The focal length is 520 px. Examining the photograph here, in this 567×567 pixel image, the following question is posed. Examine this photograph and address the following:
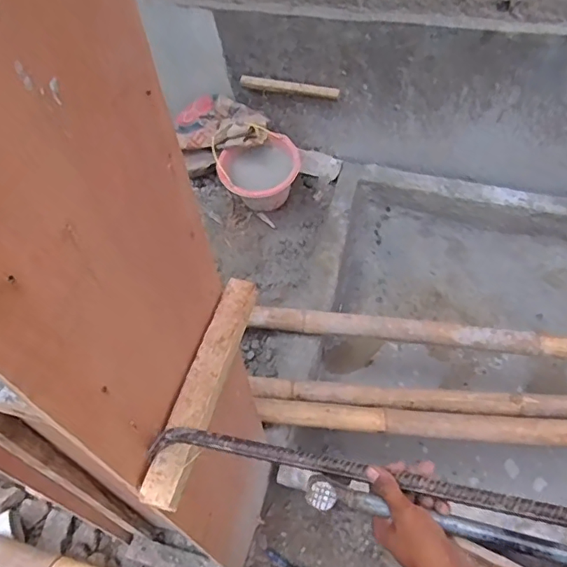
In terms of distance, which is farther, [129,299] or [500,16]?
[500,16]

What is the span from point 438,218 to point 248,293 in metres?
1.458

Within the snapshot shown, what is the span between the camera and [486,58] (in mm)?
1695

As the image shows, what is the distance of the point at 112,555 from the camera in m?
1.477

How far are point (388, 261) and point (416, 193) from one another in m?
0.291

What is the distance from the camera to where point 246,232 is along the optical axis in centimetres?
194.8

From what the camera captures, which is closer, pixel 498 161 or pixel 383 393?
pixel 383 393

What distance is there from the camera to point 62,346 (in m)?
0.446

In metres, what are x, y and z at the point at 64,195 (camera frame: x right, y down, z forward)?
(-0.173, -0.069, 0.411)

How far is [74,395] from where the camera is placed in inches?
18.70

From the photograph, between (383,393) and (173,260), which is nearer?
(173,260)

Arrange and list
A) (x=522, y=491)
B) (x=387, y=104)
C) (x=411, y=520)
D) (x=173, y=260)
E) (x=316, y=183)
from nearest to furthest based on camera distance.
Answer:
(x=411, y=520), (x=173, y=260), (x=522, y=491), (x=387, y=104), (x=316, y=183)

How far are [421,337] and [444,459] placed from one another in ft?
1.247

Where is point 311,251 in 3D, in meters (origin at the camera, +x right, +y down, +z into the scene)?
(0.099, -0.114, 1.868)

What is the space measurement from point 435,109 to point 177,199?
151.3 centimetres

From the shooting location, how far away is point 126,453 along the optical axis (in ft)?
1.947

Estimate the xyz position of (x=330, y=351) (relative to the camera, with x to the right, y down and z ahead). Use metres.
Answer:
(0.161, 0.230, 1.773)

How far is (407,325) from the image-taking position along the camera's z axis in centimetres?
153.0

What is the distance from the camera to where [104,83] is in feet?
1.411

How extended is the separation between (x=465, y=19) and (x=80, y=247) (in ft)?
5.246

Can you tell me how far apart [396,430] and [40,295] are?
3.787ft

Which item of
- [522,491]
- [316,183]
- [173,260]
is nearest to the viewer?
[173,260]

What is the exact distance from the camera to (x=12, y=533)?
1.426m
